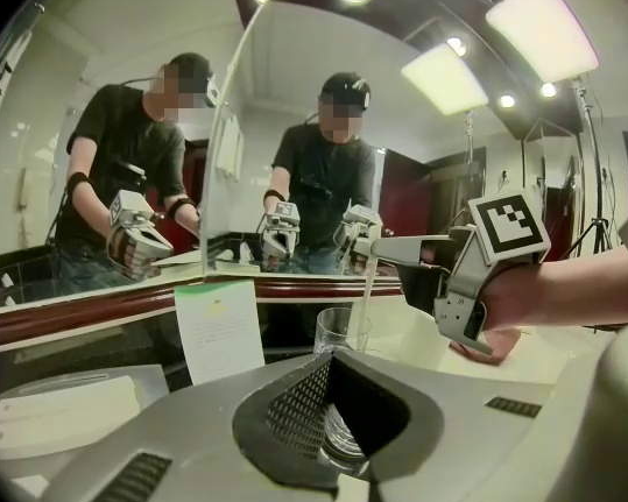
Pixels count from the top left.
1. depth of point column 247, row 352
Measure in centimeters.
19.2 cm from the camera.
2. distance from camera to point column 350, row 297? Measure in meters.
Somewhere near 0.282 m.
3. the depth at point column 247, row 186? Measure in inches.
Somewhere near 59.5 in.
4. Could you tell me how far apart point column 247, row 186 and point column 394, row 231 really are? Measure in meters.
Estimated: 1.509 m.
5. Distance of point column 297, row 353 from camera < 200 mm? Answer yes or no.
No.
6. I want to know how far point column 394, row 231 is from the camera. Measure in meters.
Estimated at 1.746 m.
